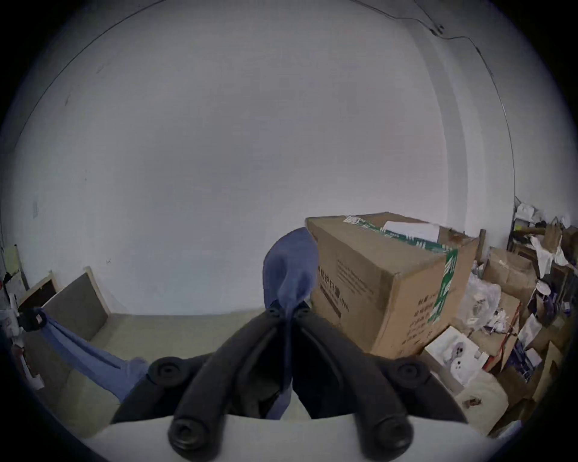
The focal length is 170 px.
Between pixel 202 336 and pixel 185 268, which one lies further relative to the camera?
pixel 185 268

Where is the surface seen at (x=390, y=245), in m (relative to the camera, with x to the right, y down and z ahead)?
(0.299, 0.041, 0.447)

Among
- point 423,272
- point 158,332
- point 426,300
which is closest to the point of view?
point 423,272

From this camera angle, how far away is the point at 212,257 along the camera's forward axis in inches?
31.81

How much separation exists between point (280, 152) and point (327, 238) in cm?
45.8

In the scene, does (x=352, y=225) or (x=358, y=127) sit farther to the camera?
(x=358, y=127)

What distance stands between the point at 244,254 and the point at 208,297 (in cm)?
34.1

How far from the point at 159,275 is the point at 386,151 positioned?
1489 millimetres

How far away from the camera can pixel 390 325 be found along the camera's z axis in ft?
1.090

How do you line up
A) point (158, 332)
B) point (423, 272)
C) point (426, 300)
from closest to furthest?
point (423, 272) < point (426, 300) < point (158, 332)

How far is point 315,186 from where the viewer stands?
82.5 centimetres

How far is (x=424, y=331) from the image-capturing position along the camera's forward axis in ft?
1.296

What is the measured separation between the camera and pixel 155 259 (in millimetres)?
737

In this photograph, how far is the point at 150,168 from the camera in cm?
63.1

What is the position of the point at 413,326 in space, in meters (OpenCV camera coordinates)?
(0.369, 0.283, 0.364)

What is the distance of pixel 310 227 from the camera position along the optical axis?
839mm

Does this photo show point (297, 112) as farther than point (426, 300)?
Yes

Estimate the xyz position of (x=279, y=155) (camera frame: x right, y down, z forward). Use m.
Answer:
(-0.046, -0.357, 0.758)

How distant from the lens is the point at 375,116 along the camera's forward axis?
30.22 inches

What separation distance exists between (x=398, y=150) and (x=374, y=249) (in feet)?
2.697

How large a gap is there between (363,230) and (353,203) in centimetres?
29.9

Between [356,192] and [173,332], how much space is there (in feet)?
4.145

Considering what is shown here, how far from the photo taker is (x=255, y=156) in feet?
2.425
